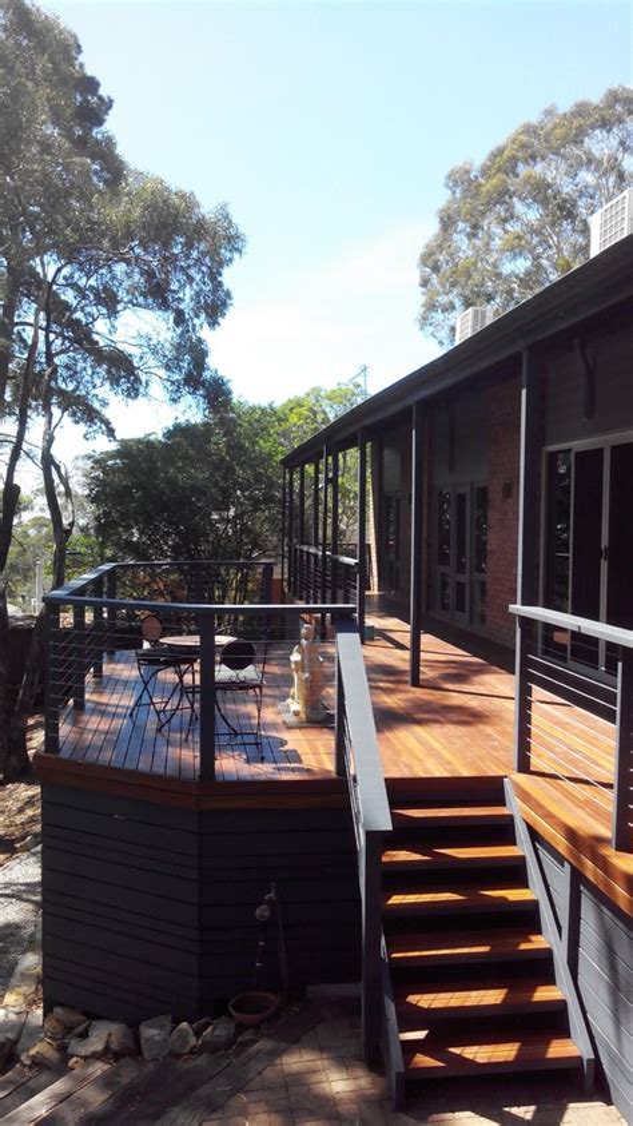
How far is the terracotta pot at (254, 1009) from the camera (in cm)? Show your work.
Endpoints: (228, 1006), (279, 1006)
Physical span ≈ 26.6 cm
Span in pixels = 279 - 228 = 51 px
Focal length ≈ 830 px
Depth = focal length * physical span / span in pixels = 830 * 26.6 / 51 = 432.9 cm
